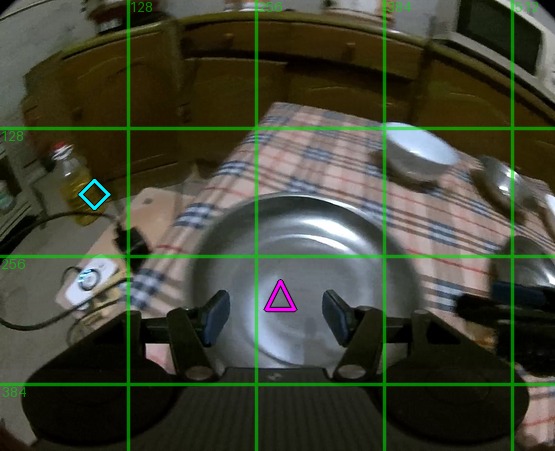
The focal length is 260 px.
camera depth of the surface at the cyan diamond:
85 cm.
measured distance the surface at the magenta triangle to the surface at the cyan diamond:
99 cm.
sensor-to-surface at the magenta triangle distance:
23 cm.
